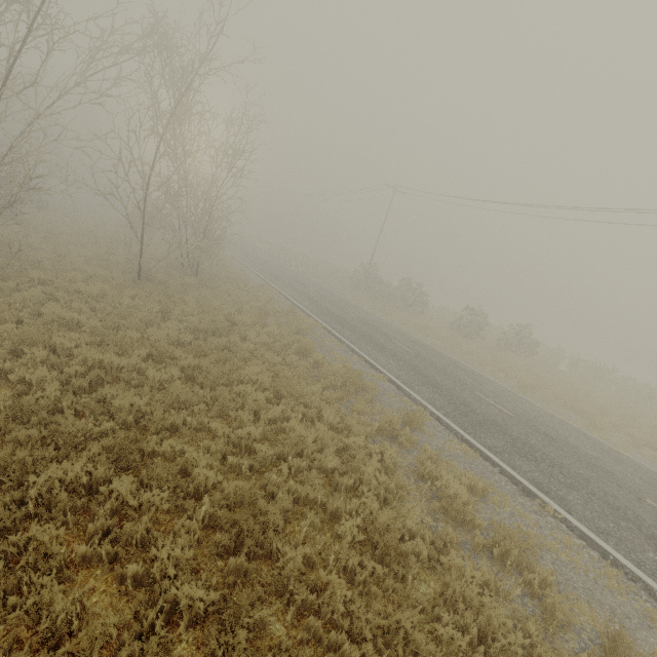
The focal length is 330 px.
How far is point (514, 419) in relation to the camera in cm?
1221

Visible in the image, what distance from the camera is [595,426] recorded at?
584 inches

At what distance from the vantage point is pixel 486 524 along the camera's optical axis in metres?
6.53

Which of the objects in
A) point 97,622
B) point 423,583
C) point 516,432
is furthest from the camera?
point 516,432

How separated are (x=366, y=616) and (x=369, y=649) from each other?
0.39 m

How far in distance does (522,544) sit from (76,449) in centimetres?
869

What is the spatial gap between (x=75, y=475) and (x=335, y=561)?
4.13 metres

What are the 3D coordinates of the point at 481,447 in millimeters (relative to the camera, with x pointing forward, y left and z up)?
(9672, -4519, -3491)

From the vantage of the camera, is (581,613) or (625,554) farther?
(625,554)

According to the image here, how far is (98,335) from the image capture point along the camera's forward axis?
30.9ft

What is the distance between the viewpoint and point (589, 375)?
2394cm

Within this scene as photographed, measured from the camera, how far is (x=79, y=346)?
9016 millimetres

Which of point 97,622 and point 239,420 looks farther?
point 239,420

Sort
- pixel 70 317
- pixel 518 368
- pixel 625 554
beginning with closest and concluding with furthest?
pixel 625 554
pixel 70 317
pixel 518 368

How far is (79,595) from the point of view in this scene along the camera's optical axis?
358cm

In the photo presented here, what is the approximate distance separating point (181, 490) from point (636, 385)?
98.6ft

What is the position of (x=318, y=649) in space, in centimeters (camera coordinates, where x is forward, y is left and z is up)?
(410, 12, -401)

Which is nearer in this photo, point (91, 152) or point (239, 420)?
point (239, 420)

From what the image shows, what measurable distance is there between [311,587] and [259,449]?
9.02ft
